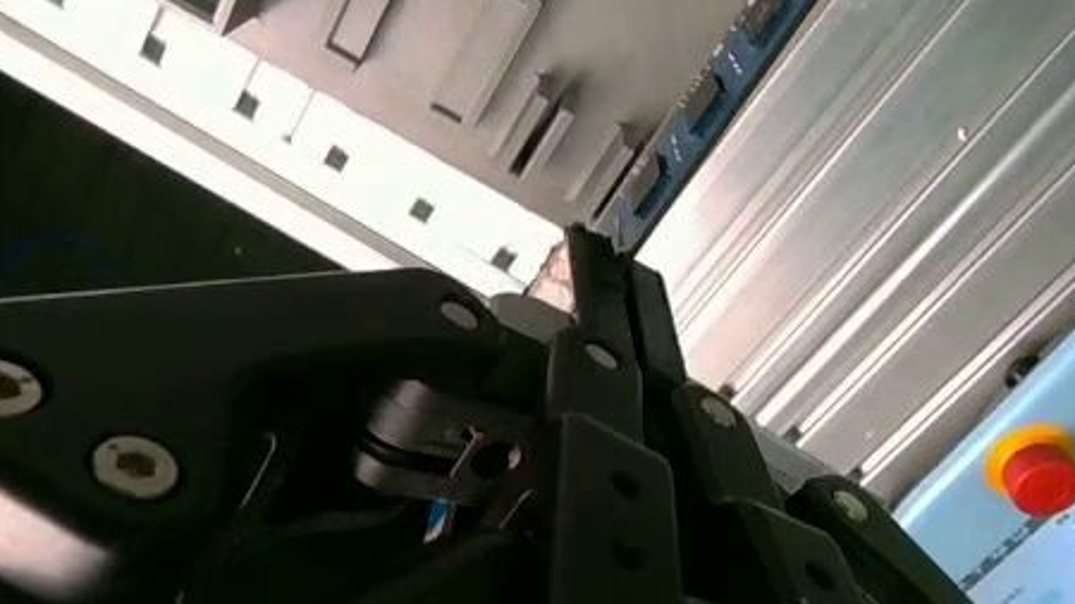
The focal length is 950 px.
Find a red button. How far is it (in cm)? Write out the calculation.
Location: (1045, 481)
Edges: (1015, 453), (1069, 507)
Span in pixels = √((1069 - 1015)² + (507 - 453)²) = 76 px
True span ≈ 3.0 cm
Distance = focal length × true span / span in pixels = 950 × 3.0 / 76 = 37.5 cm
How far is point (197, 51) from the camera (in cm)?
36.2
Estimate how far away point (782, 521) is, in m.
0.106
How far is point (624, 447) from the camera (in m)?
0.103
